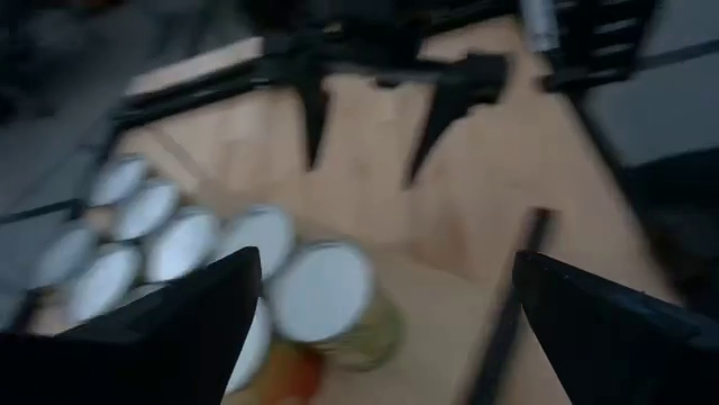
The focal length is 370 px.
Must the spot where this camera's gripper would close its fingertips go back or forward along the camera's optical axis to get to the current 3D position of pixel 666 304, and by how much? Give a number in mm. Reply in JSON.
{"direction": "back", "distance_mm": 36}

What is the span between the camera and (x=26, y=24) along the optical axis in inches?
133.81

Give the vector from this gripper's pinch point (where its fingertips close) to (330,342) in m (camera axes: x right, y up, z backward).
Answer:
(-0.028, -0.059, -0.098)

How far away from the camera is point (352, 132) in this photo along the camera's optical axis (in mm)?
508

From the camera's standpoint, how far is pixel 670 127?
126.2 centimetres

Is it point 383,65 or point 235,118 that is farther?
point 235,118

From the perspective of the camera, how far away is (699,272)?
27.5 cm

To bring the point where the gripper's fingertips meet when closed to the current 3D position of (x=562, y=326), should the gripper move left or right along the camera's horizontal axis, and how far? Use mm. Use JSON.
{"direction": "right", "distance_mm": 38}

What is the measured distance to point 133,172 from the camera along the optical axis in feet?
1.134

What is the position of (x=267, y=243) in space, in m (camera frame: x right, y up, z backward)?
(-0.066, -0.026, -0.255)

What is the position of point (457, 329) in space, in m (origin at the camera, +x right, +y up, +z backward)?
(0.074, -0.095, -0.281)

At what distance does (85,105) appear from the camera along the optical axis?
2.875 metres

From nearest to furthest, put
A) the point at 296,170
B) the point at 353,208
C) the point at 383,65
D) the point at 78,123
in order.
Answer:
1. the point at 383,65
2. the point at 353,208
3. the point at 296,170
4. the point at 78,123

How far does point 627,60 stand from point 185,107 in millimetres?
782

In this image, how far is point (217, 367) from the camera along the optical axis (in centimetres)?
7.9

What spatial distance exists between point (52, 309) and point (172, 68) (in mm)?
533

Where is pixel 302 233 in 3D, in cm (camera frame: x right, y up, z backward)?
(-6.2, -2.9, -37.9)

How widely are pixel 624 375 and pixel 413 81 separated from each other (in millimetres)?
227

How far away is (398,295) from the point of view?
31.2 centimetres

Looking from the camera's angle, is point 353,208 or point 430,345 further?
point 353,208

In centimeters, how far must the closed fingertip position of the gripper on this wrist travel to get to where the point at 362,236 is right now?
29.6

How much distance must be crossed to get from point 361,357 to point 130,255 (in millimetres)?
197

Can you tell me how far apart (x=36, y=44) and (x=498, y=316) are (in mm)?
4973

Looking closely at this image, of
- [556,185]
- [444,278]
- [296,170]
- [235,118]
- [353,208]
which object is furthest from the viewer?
[235,118]

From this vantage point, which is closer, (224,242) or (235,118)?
(224,242)

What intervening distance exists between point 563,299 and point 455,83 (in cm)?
18.2

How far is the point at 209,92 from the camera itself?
0.659 m
